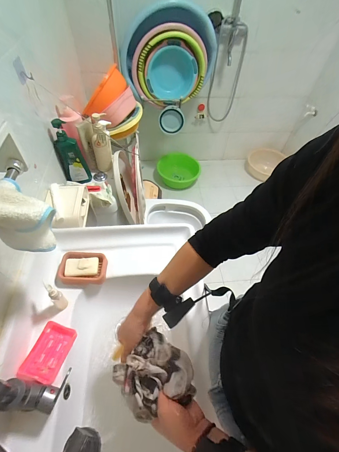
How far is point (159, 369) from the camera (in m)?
0.39
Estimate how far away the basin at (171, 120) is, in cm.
168.0
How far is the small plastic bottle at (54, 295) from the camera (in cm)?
55.7
